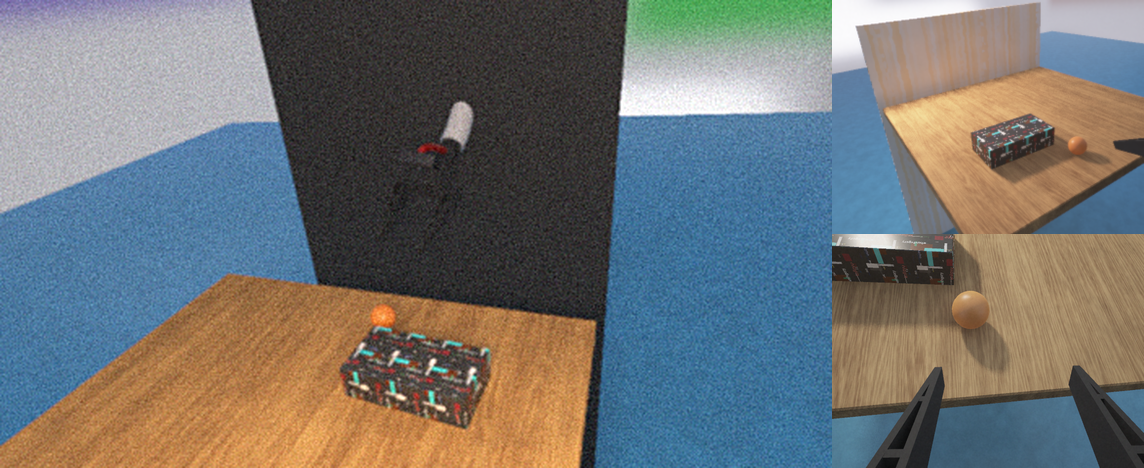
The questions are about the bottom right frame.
depth of the box at 870,253 = 256 millimeters.
camera range to point 1116,341 = 286 millimeters.
depth of the ball at 970,309 = 239 millimeters.
estimated depth of point 966,461 = 882 millimeters.
point 952,417 camera distance = 958 millimeters.
measured depth of point 908,267 = 275 millimeters.
